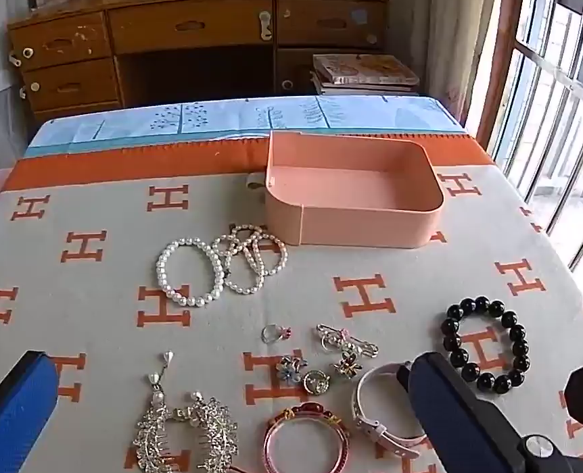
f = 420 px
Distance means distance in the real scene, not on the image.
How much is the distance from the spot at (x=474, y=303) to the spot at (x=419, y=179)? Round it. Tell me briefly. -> Roughly 16 cm.
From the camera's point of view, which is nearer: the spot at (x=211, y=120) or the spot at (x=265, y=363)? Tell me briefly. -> Looks like the spot at (x=265, y=363).
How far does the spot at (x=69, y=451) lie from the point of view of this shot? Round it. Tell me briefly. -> 24 cm, roughly.
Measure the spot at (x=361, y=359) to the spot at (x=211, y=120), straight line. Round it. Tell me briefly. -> Best guess: 41 cm.
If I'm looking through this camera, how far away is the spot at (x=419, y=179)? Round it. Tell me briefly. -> Roughly 44 cm.
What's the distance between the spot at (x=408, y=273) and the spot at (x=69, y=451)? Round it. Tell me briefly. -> Close to 32 cm.
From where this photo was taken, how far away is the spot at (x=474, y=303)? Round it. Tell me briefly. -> That's 34 cm.
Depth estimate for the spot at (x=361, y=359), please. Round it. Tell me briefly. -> I'd say 31 cm.
